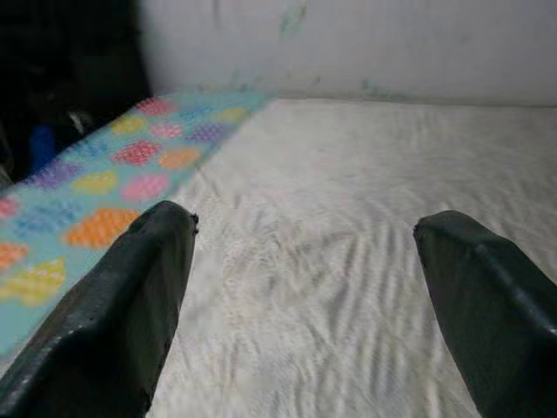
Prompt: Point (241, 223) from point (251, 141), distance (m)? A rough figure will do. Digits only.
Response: 0.43

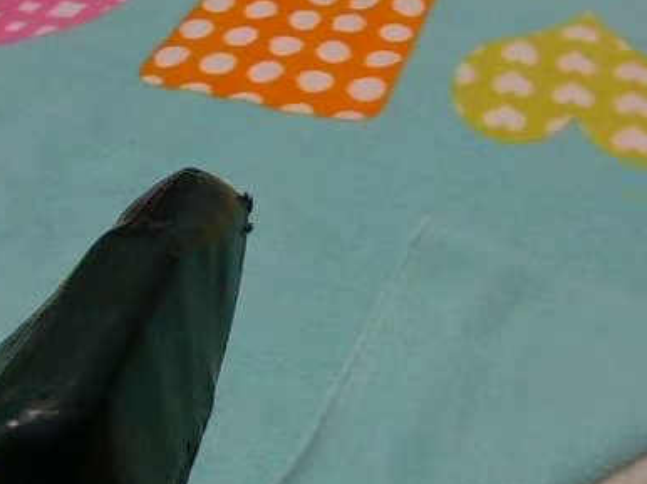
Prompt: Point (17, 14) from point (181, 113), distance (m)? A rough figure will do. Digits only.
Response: 0.15

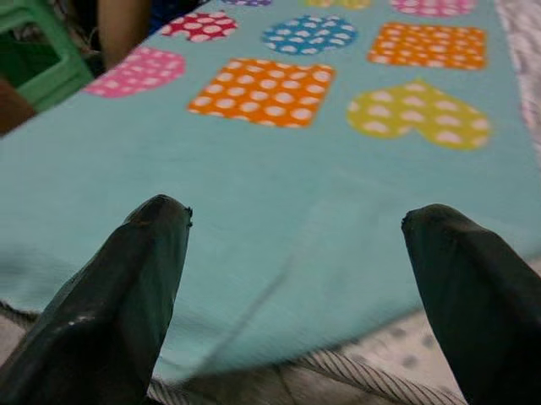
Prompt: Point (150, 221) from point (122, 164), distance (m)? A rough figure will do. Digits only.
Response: 0.25

